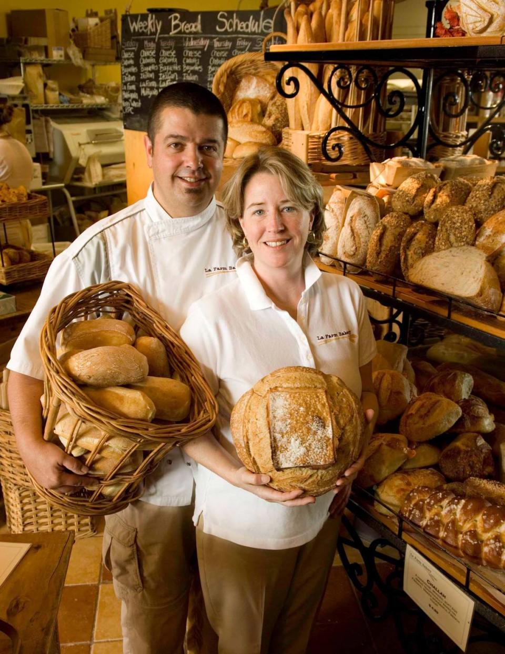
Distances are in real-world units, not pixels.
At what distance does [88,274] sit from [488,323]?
3.29 ft

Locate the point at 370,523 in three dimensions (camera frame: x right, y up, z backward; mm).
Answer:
(325, -541, -1649)

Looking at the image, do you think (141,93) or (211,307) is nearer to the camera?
(211,307)

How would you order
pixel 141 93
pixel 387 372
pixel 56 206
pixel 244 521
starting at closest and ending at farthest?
pixel 244 521
pixel 387 372
pixel 141 93
pixel 56 206

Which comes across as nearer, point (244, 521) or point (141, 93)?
point (244, 521)

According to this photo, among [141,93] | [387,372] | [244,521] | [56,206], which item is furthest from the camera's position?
[56,206]

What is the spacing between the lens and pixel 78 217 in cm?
674

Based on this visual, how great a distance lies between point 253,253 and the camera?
1522mm

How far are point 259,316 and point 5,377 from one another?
0.97m

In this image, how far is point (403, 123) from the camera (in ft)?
19.5

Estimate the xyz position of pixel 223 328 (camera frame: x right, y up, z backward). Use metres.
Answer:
(-0.07, 0.00, -1.40)

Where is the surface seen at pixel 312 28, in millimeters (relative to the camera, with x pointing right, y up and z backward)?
(242, 1199, -2400)

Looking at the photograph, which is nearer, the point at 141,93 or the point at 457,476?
the point at 457,476

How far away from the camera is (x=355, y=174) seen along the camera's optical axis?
2.38 metres

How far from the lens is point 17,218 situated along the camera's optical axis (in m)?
2.73

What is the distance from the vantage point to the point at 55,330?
4.20 ft

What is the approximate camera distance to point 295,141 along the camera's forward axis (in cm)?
244

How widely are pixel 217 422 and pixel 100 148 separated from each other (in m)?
5.67

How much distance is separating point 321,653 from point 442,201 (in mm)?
1564

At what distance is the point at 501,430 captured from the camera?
68.9 inches

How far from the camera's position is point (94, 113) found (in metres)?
6.91

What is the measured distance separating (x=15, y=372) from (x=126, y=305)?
330 mm

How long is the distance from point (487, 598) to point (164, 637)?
948 mm
